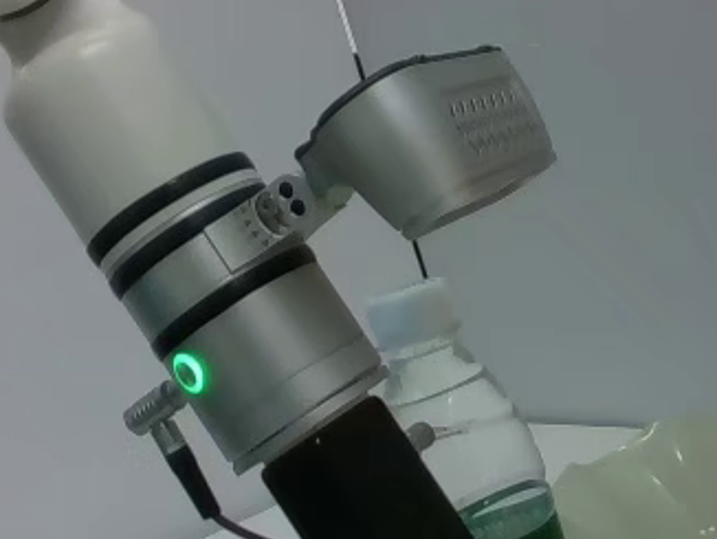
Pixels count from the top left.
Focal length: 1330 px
**Question:** What depth does the camera see the bottle at pixel column 460, row 427 at?
**Answer:** The bottle at pixel column 460, row 427 sits about 48.3 centimetres away.

**Question:** Is point column 344, row 379 at less than 71 centimetres from the camera? Return a boolean.
**Answer:** true

**Question:** Guess how far point column 524, row 254 is from the lens.
**Answer:** 94.4 centimetres from the camera.

